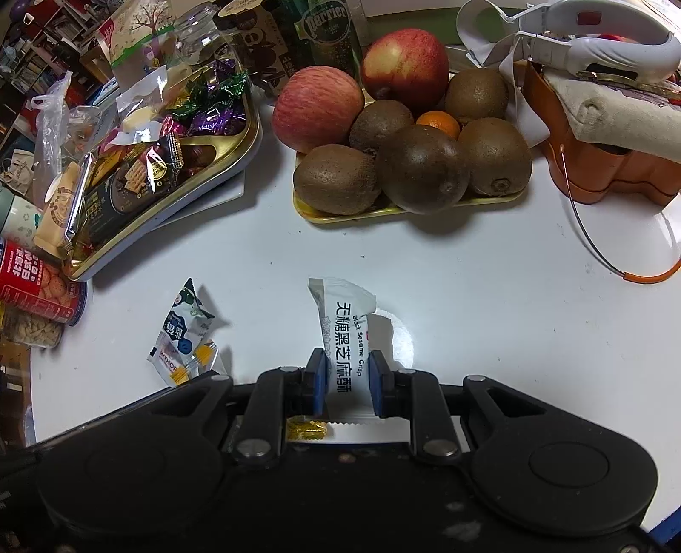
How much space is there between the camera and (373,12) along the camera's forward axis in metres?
0.217

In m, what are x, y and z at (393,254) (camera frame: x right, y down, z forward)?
(0.032, -0.018, 0.231)

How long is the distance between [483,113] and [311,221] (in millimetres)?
166

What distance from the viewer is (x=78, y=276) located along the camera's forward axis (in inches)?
10.43

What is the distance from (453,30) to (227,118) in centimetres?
23.1

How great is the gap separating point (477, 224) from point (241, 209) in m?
0.207

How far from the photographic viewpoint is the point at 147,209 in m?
0.244

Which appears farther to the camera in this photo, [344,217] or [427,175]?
[344,217]

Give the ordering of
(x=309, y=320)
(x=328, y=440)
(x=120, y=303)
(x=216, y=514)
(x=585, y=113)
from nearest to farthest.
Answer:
(x=216, y=514)
(x=585, y=113)
(x=328, y=440)
(x=309, y=320)
(x=120, y=303)

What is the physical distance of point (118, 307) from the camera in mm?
291

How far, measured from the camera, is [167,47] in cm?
31.1

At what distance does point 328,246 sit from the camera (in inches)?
9.68

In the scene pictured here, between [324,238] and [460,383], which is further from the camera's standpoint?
[324,238]

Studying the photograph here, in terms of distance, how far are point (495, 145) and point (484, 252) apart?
77 millimetres

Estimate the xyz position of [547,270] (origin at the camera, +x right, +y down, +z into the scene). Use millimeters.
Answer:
(142, -6, 197)

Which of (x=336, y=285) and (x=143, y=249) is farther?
(x=143, y=249)

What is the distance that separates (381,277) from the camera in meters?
0.227

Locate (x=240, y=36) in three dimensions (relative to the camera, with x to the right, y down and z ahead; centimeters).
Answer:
(-10.3, -22.9, 22.1)

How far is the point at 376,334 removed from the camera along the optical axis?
0.215 m

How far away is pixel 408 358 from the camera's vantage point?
205 mm

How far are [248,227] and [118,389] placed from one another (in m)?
0.229

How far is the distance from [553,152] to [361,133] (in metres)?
0.156

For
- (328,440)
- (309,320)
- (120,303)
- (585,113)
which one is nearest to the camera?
(585,113)
